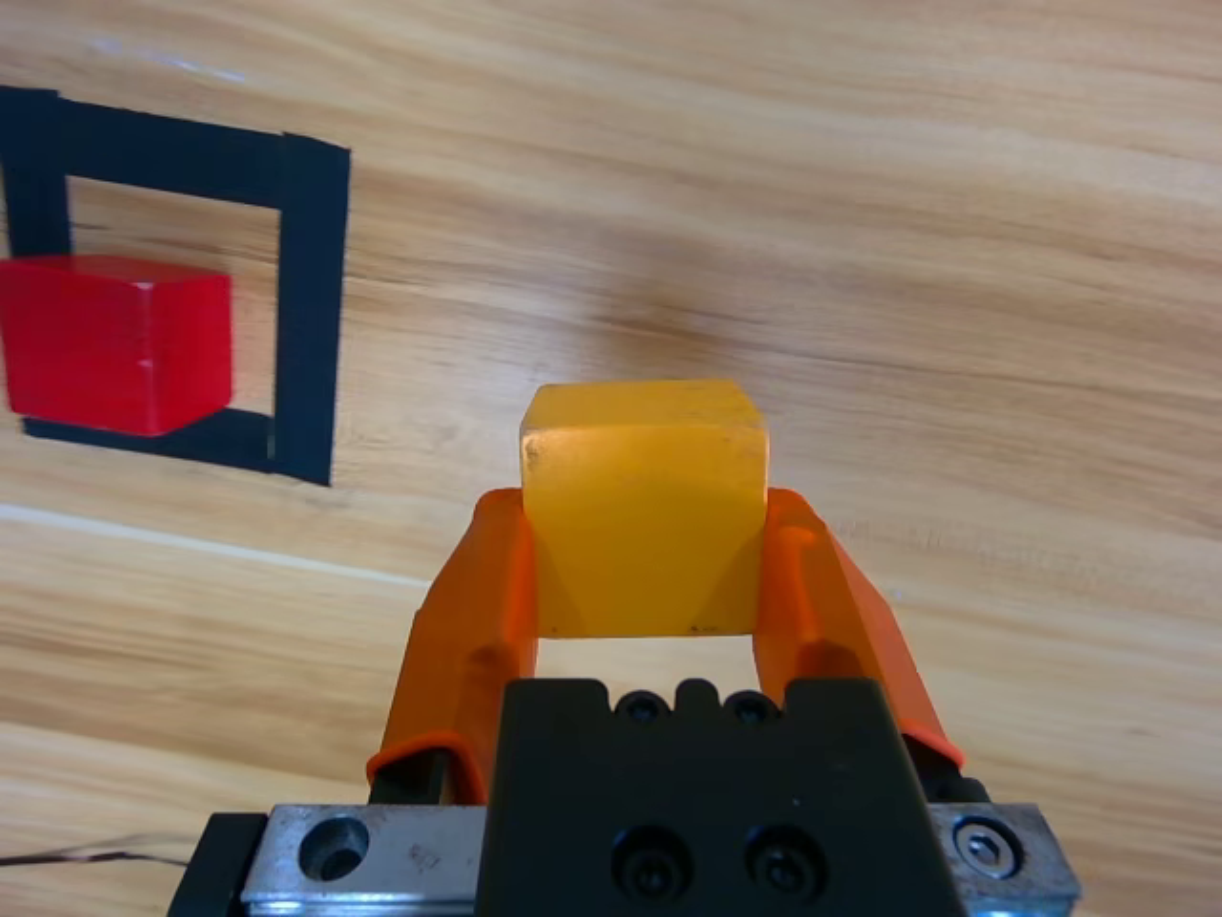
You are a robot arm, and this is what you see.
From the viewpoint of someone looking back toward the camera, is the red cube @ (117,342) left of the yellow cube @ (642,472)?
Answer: no
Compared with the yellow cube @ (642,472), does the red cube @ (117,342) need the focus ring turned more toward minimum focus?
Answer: no
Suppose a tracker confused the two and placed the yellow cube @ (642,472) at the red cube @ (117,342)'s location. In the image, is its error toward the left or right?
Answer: left
